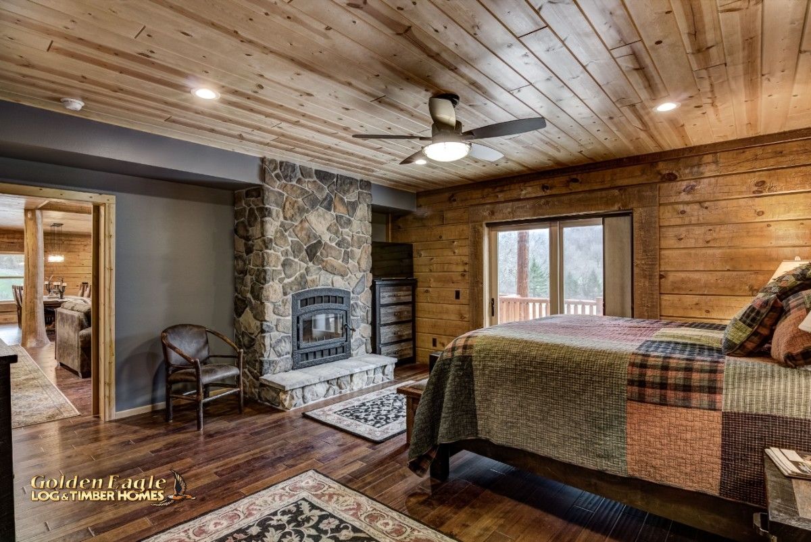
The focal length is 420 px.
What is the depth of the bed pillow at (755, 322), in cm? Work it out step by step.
Opposite edges: (776, 295), (724, 354)
True size ≈ 36.7 cm
Apparent size = sqrt((776 - 724)^2 + (354 - 295)^2) = 79 px
Distance = focal length * true size / apparent size = 420 * 36.7 / 79 = 195.1 cm
